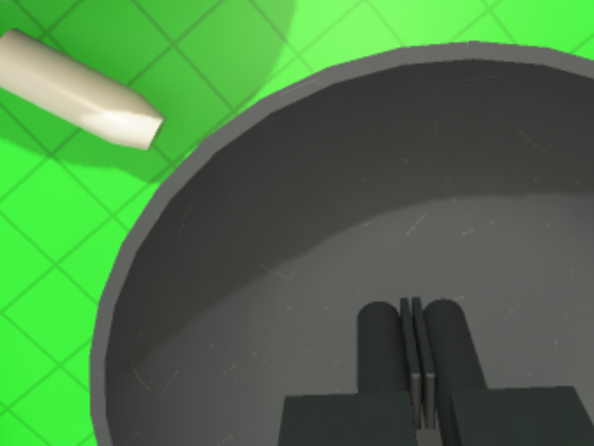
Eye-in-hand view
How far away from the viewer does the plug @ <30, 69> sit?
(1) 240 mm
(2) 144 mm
(2) 144 mm
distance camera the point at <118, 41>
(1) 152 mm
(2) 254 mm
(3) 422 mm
(1) 152 mm
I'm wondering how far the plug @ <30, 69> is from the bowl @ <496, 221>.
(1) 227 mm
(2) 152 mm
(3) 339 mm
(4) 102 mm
(4) 102 mm
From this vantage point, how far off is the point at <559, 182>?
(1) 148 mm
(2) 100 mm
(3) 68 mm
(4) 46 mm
(1) 148 mm
